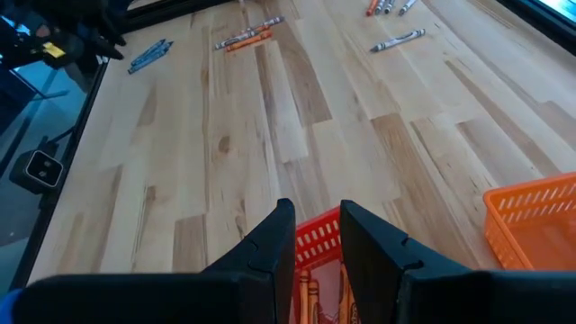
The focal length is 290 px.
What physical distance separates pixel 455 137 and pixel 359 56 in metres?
0.203

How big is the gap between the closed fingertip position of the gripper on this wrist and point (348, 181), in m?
0.229

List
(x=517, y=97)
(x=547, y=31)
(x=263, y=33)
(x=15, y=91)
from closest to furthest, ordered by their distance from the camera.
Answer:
1. (x=517, y=97)
2. (x=547, y=31)
3. (x=263, y=33)
4. (x=15, y=91)

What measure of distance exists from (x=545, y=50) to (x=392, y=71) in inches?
7.79

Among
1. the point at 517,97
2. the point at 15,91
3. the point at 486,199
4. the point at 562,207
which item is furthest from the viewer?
the point at 15,91

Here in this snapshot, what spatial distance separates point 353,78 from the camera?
431 millimetres

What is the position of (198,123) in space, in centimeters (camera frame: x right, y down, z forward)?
(-14.6, -5.8, 44.2)

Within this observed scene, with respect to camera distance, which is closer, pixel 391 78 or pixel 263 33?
pixel 391 78

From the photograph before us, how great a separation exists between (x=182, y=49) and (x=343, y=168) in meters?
0.442

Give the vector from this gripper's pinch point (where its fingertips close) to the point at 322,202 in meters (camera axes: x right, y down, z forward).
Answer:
(0.021, 0.026, 0.215)

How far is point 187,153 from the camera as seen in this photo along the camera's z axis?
41.1 centimetres

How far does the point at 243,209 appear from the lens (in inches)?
13.34

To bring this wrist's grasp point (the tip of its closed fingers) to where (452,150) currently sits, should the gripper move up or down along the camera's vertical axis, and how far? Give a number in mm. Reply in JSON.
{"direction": "up", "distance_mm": 31}

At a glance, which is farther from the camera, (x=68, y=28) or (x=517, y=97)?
(x=68, y=28)

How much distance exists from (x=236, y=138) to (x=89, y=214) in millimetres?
218

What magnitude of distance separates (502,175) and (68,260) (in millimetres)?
500

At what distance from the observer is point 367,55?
17.96 inches

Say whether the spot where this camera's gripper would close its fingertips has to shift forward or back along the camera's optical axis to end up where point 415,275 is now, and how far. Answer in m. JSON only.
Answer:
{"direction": "back", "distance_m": 0.053}

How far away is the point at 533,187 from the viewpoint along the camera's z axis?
23.0 cm

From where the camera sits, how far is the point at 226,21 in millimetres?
616

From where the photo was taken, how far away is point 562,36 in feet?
1.269

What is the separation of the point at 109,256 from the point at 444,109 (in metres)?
0.443

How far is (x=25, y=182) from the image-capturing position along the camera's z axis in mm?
382

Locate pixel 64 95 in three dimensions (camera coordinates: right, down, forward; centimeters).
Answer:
(-186.2, -53.5, 233.1)

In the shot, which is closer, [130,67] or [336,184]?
[336,184]

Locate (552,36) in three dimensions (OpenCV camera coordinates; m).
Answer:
(0.355, -0.172, 0.397)

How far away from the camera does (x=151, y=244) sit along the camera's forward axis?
0.336m
